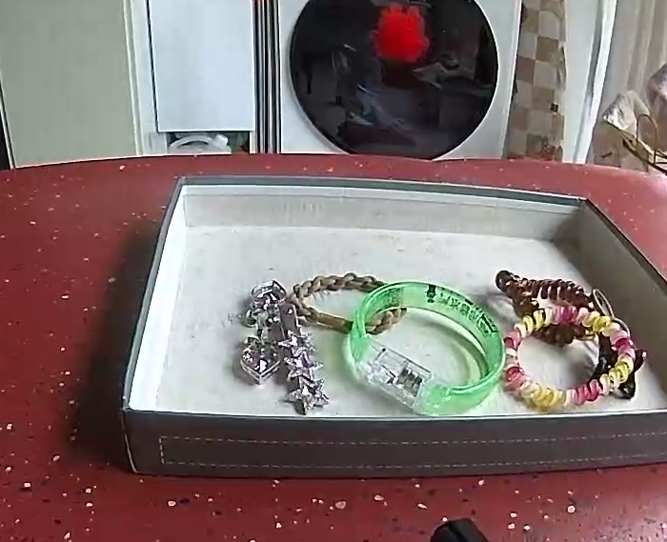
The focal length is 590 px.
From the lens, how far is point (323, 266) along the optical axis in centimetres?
34.6

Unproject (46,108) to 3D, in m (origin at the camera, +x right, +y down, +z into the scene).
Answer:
(-0.511, -0.319, 0.970)

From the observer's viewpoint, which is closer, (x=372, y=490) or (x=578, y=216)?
(x=372, y=490)

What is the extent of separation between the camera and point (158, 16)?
1.21 metres

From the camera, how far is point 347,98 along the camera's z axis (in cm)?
133.4

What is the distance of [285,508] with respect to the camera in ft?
0.67

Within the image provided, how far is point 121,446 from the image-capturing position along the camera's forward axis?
0.717ft

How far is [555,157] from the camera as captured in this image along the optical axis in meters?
1.52

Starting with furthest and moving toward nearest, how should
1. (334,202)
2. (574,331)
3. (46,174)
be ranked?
(46,174)
(334,202)
(574,331)

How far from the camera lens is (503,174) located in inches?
20.95

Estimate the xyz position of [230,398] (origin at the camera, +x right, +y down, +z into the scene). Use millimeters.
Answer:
(-44, 55, 246)

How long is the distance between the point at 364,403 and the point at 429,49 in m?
1.21

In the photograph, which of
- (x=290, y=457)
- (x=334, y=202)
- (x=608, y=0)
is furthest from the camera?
(x=608, y=0)

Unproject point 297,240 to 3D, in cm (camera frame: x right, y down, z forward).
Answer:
(-2.2, -1.9, 37.2)

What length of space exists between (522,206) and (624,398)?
0.549 ft

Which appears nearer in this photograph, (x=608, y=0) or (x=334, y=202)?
(x=334, y=202)

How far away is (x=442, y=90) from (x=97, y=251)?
116.3 centimetres

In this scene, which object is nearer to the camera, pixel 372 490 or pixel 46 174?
pixel 372 490

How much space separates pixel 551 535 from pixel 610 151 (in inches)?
43.59

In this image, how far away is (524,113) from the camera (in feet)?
4.82

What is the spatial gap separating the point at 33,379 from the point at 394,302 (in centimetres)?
18.2

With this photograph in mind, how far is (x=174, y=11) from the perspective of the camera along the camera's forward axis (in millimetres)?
1208

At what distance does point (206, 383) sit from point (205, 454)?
0.05 m
